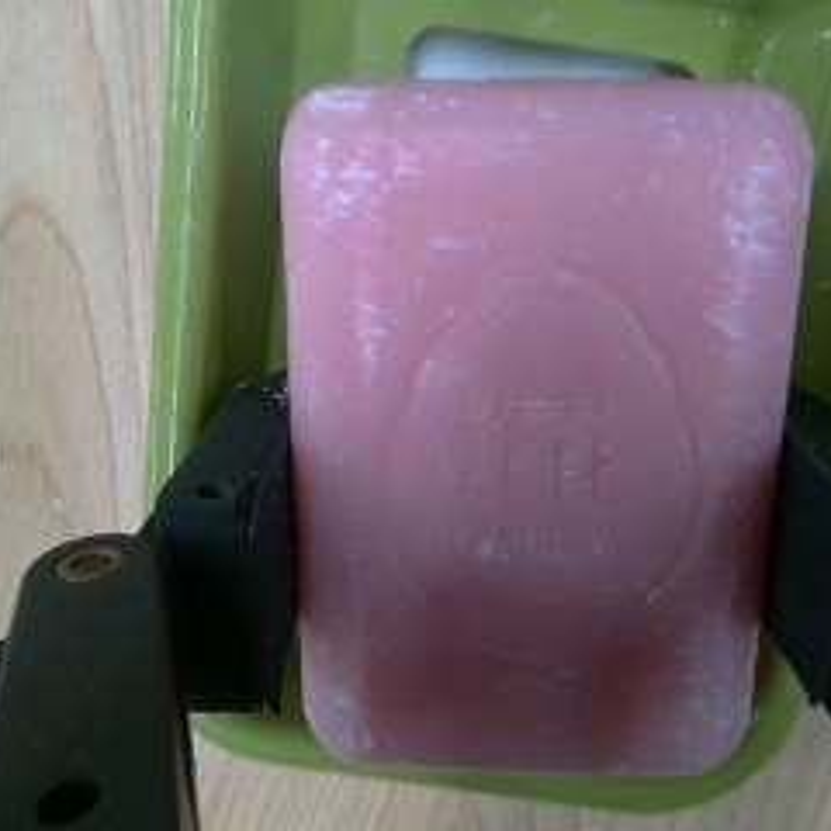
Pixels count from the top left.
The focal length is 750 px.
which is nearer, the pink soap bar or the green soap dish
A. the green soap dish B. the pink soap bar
B
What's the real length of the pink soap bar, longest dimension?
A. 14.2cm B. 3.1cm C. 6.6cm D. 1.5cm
C
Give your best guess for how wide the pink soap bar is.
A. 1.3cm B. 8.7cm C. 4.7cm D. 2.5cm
C
